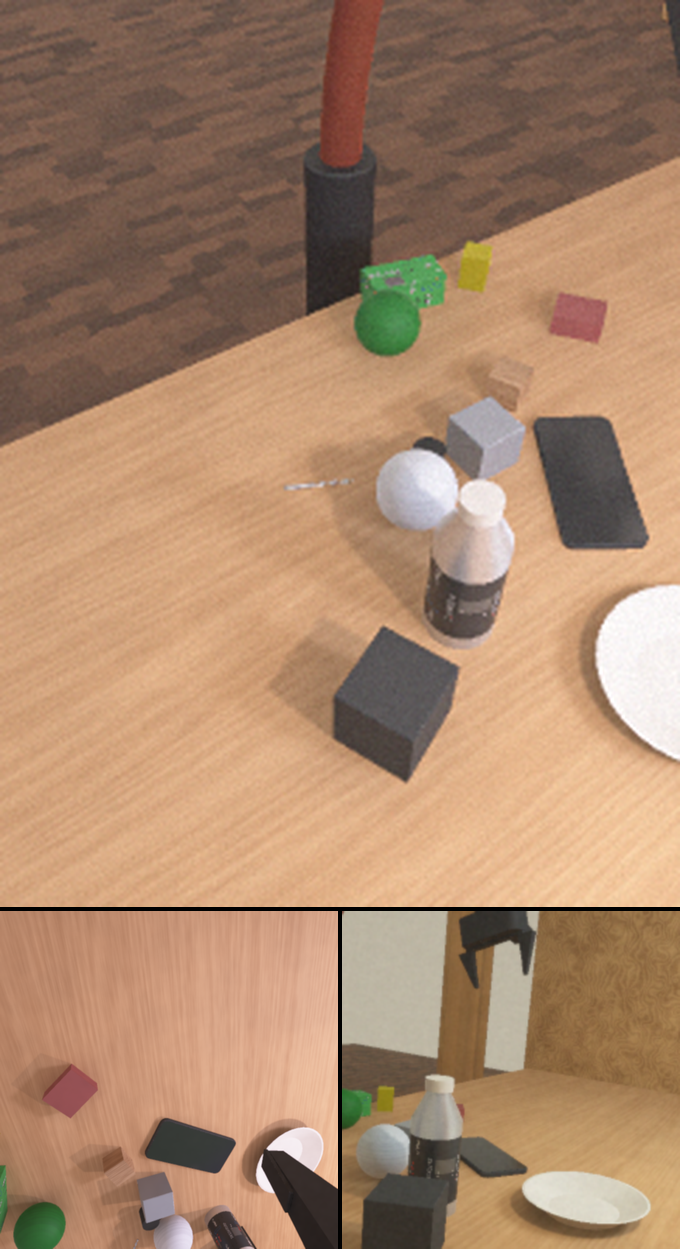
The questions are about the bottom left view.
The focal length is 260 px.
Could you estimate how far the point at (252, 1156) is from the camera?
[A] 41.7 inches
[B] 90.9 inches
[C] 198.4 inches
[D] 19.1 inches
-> [D] 19.1 inches
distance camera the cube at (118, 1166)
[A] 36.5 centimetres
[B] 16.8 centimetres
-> [A] 36.5 centimetres
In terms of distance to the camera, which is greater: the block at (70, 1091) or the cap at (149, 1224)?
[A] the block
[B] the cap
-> [B] the cap
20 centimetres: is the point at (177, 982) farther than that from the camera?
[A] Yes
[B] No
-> [A] Yes
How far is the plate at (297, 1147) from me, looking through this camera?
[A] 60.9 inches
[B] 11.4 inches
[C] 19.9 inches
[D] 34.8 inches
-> [C] 19.9 inches
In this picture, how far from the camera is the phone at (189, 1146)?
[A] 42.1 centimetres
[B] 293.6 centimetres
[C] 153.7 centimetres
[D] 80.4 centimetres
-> [A] 42.1 centimetres
